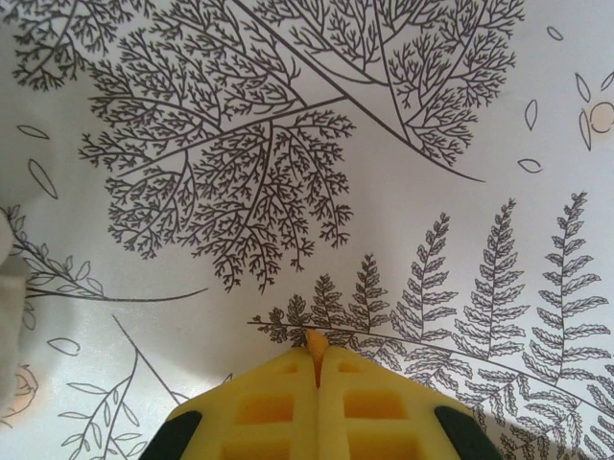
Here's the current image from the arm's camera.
> Determine the distance from the white cloth at (460, 192) to point (40, 421). Use millimetres.
117 mm
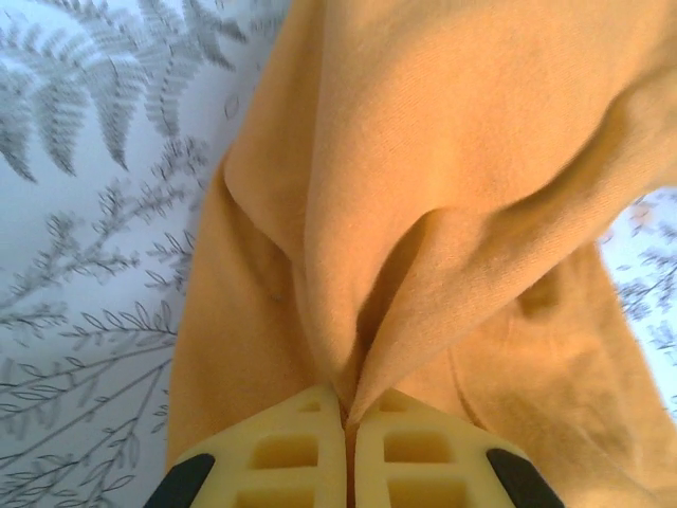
> Determine the distance from point (443, 233) to the crumpled amber-orange fabric t-shirt at (455, 159). Use millimetres.
18 mm
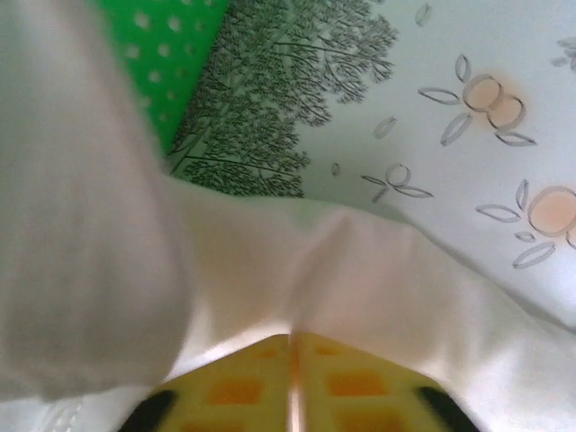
> Determine the distance from point (482, 210) to point (234, 216). Use millimetres.
76 mm
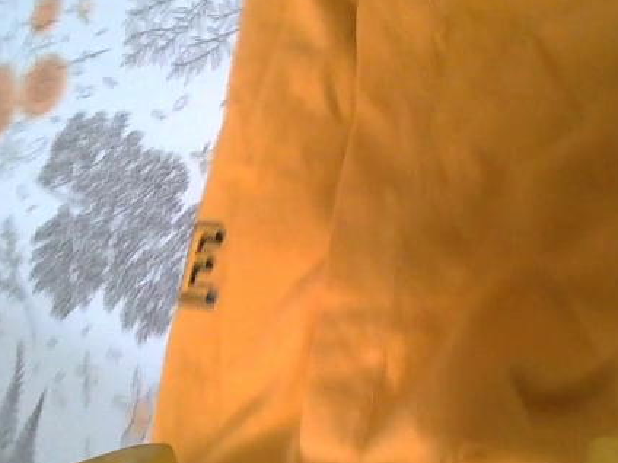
> Determine the distance from the small label at (203, 264) to point (226, 74). Use millimetres.
79 mm
